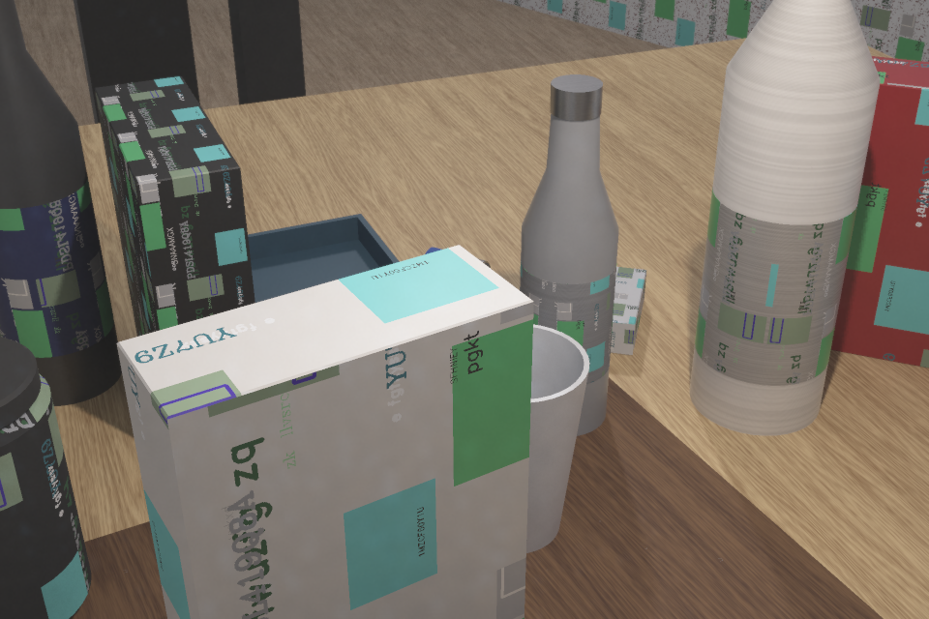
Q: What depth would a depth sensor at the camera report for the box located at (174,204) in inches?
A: 26.1 inches
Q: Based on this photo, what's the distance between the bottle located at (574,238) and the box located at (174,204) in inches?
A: 9.1 inches
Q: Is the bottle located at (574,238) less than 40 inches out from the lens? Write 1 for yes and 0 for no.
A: 1
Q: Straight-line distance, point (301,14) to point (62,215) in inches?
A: 146.2 inches
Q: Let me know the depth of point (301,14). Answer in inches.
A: 169.1 inches
